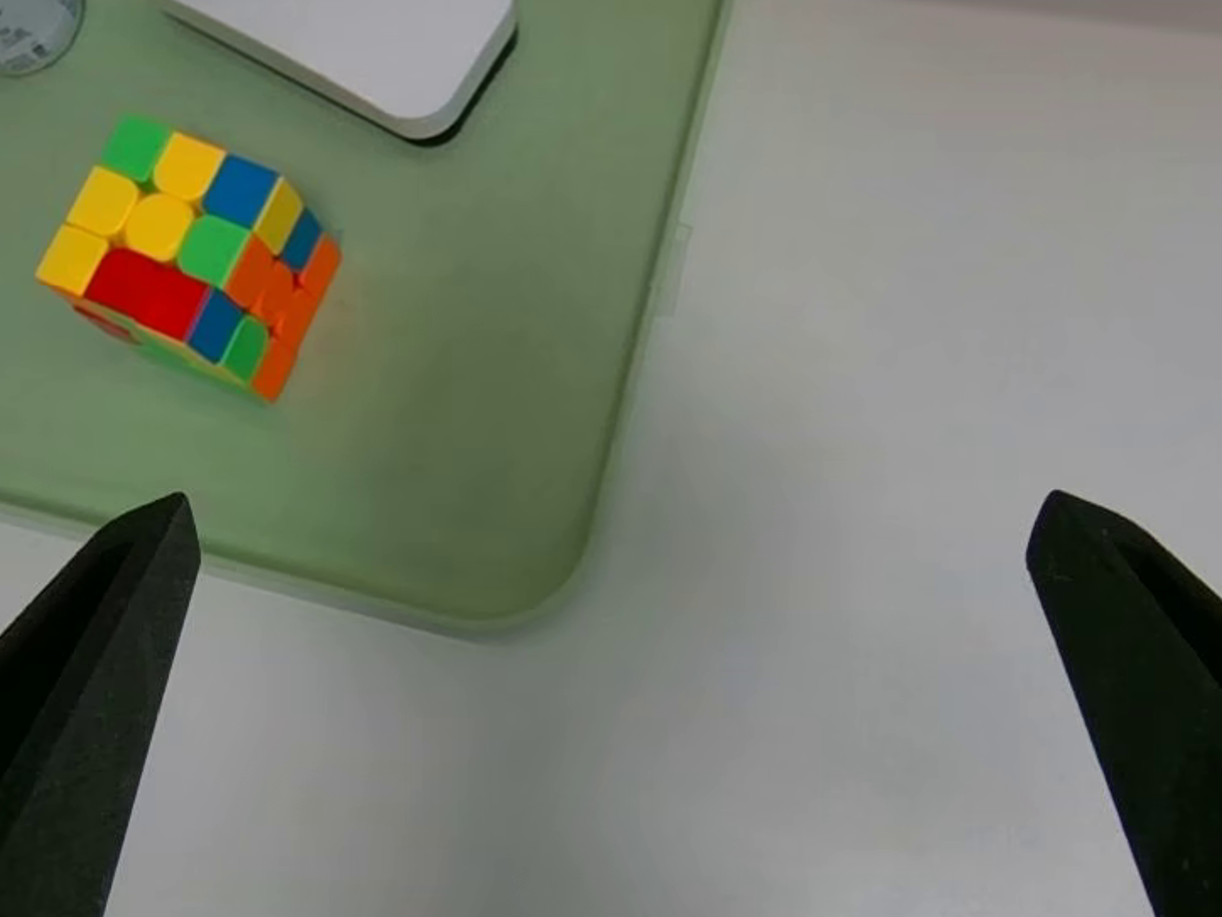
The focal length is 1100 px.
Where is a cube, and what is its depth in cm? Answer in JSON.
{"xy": [194, 254], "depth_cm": 30.1}
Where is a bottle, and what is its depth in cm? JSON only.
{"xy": [14, 31], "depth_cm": 36.6}
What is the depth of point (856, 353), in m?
0.322
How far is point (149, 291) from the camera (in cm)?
30.2
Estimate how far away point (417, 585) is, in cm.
33.4
